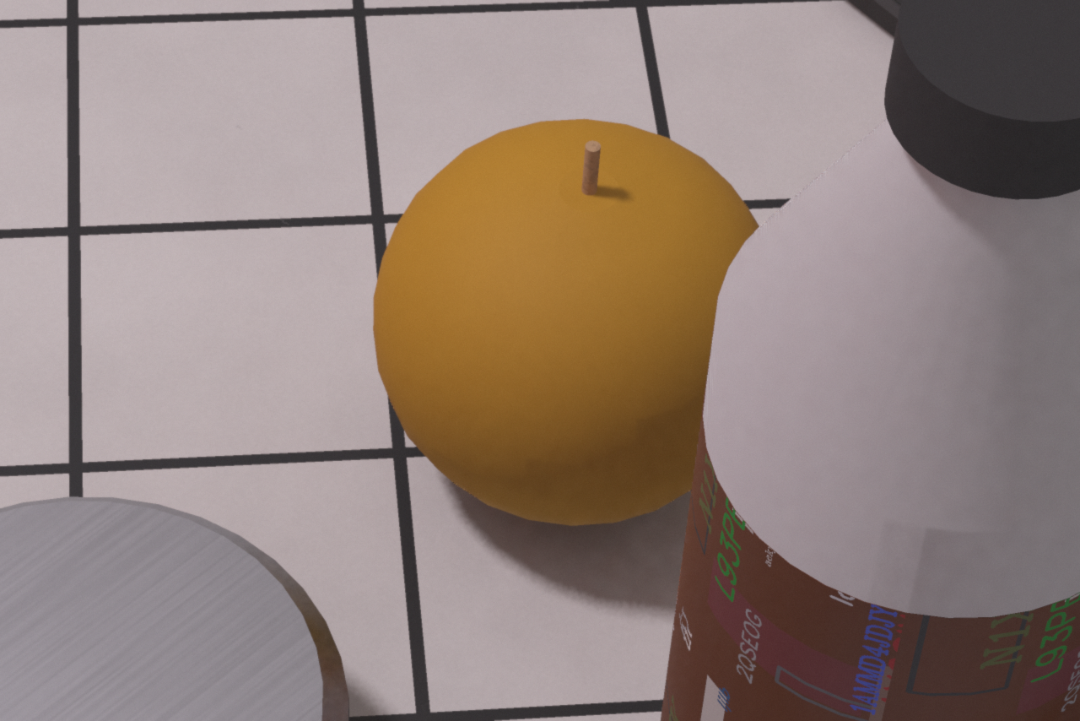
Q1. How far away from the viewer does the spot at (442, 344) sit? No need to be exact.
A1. 52 centimeters

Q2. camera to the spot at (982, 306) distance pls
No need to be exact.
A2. 39 centimeters

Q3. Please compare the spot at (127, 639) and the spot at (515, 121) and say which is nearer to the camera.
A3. The spot at (127, 639)

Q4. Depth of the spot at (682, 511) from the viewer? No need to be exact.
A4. 56 centimeters

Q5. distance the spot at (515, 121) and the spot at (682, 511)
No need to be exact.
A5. 10 centimeters

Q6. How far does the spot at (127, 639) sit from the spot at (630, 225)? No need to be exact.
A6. 10 centimeters

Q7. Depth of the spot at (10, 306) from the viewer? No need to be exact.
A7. 59 centimeters

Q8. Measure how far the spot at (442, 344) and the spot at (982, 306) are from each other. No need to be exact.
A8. 15 centimeters

